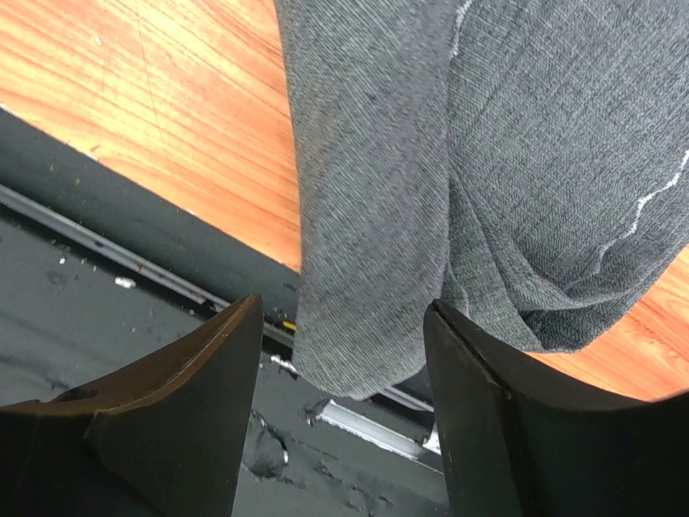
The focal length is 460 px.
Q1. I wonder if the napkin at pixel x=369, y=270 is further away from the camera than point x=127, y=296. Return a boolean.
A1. False

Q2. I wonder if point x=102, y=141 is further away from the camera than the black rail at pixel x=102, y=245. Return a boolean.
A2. False

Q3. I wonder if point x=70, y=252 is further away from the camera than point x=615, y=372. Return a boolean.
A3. False

